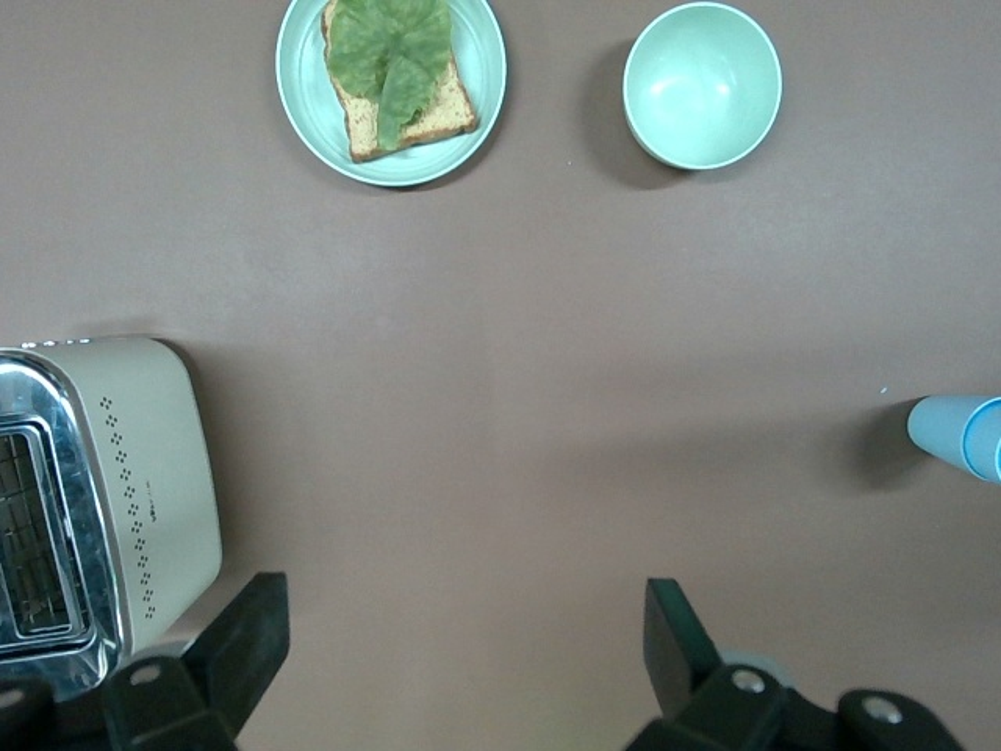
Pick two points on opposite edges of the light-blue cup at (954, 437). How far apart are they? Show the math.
True span ~ 6.4 cm
Opposite edges: (954, 396), (954, 465)
Span in the image = 465 - 396 = 69 px
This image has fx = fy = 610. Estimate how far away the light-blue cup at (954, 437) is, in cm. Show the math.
Distance = focal length * true span / span in the image = 610 * 6.4 / 69 = 56.6 cm
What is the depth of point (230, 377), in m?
0.57
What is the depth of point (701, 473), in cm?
60.2
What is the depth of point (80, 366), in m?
0.42
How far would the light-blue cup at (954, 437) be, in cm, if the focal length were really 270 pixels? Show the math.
Distance = focal length * true span / span in the image = 270 * 6.4 / 69 = 25.0 cm
